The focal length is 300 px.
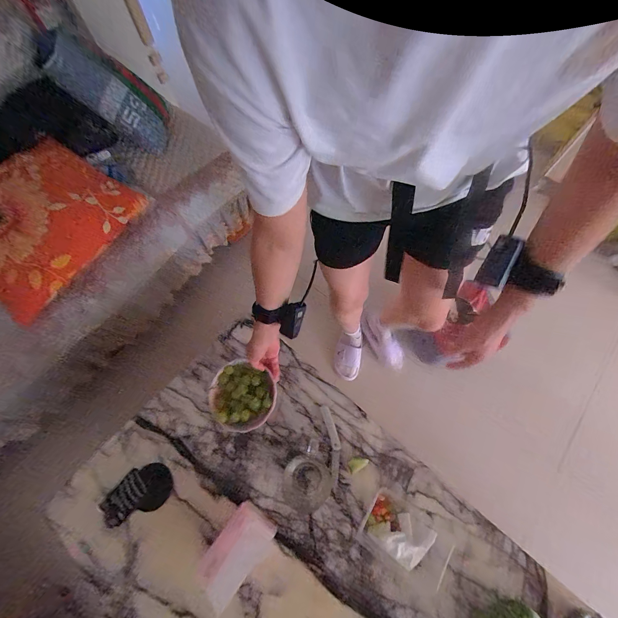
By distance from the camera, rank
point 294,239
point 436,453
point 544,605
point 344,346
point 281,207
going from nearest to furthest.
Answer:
point 281,207 → point 294,239 → point 544,605 → point 344,346 → point 436,453

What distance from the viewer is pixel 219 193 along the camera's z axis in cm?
116.7

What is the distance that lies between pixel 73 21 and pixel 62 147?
515 mm

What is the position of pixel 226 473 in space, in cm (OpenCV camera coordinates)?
(-19.4, 38.3, 68.9)

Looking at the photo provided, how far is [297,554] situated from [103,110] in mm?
1526

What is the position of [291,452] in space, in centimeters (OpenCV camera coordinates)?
(-4.1, 33.9, 69.6)

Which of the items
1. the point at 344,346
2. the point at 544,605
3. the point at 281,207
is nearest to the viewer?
the point at 281,207

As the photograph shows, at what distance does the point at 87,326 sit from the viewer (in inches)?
39.34

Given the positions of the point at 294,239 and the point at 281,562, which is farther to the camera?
the point at 281,562

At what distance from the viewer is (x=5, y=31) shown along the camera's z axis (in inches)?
42.79

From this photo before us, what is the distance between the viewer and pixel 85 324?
0.990 m

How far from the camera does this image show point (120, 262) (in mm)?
1004

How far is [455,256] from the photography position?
0.587 metres

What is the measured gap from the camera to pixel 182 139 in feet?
4.294

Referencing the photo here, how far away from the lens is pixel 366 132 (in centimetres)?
26.6

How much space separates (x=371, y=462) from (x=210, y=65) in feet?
2.428

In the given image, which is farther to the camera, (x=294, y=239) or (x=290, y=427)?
(x=290, y=427)

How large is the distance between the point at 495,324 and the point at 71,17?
1827 mm

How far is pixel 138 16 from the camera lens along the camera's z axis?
1512mm

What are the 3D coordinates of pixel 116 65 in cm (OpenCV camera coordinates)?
(-74.9, -94.5, 114.6)

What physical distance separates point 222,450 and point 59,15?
166.4 cm

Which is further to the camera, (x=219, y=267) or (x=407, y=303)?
(x=219, y=267)

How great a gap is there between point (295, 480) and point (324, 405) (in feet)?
0.576
